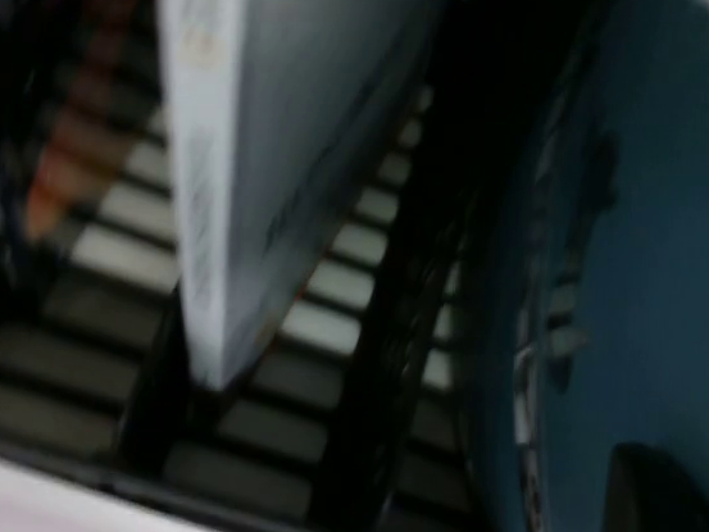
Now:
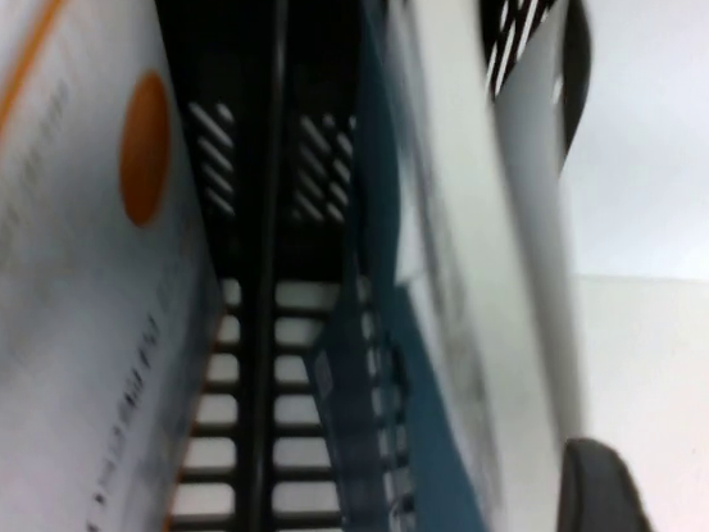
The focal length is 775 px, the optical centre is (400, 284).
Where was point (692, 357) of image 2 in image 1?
out of view
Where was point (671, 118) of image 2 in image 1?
out of view
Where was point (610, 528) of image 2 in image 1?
on the gripper
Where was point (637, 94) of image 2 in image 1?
out of view
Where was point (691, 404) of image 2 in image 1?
out of view
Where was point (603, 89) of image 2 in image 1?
out of view
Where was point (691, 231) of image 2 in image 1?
out of view
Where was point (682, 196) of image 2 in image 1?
out of view
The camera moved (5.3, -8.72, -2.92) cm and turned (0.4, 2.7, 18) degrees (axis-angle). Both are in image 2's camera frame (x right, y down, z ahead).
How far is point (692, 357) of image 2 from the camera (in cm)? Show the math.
Same point in image 1: out of view, so can't triangulate
Depth ≈ 49.9 cm
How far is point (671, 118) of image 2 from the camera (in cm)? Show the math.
Same point in image 1: out of view, so can't triangulate
Depth ≈ 36.8 cm
